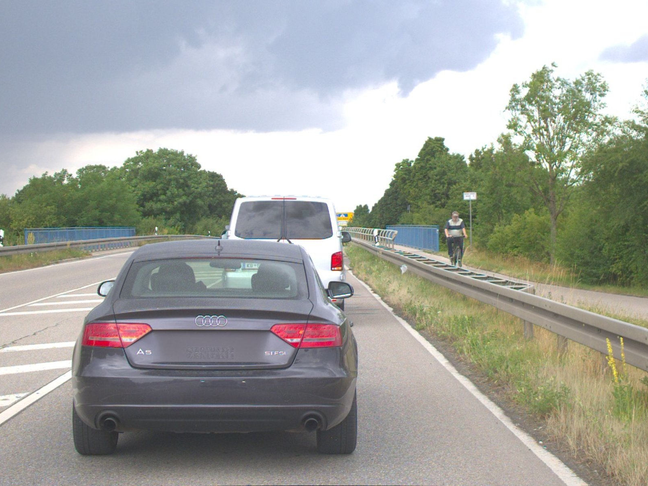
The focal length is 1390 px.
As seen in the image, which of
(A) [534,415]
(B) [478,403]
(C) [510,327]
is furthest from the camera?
(C) [510,327]

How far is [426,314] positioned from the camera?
2211 centimetres

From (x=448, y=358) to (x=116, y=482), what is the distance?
27.1 ft

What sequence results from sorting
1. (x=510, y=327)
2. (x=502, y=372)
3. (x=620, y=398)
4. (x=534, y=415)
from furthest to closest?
1. (x=510, y=327)
2. (x=502, y=372)
3. (x=534, y=415)
4. (x=620, y=398)

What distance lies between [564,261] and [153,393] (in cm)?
3634

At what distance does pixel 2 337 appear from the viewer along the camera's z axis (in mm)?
18468

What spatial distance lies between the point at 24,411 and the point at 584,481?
4.91 meters

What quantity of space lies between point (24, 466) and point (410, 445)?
2727 mm

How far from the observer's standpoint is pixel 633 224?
3166 cm

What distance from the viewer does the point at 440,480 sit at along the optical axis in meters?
8.34

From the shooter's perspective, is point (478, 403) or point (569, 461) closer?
point (569, 461)

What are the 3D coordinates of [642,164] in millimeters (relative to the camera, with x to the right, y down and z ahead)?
(7175, -1751, 31336)

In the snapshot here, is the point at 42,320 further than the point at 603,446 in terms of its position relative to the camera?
Yes

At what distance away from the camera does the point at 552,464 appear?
8909 mm

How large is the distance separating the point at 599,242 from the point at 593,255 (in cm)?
56

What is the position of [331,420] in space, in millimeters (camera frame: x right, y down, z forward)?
(43, 1033, 8115)

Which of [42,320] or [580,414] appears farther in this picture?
[42,320]

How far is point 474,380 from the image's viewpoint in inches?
540

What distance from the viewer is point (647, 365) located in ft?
32.7

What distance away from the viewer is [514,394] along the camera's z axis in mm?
12153

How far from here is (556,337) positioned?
15.8 m

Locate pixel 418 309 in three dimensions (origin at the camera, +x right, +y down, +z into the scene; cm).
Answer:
(160, 112, 2338)

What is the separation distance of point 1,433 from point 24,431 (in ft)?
0.54
